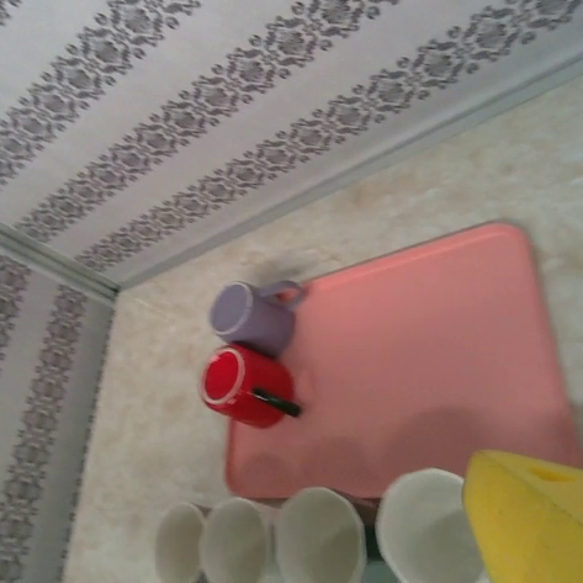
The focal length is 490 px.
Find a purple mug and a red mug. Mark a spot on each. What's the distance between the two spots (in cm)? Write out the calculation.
Purple mug: pixel (250, 317), depth: about 59.2 cm
Red mug: pixel (248, 386), depth: about 55.2 cm
Difference across the image: about 7.7 cm
Depth difference = 59.2 - 55.2 = 4.0 cm
Straight-line distance = sqrt(difference across the image^2 + depth difference^2) = sqrt(7.7^2 + 4.0^2) = 8.7 cm
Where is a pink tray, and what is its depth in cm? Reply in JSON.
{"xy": [420, 358], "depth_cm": 50.8}
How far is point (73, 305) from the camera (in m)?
1.01
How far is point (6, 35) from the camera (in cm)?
58.1
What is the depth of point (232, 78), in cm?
60.9
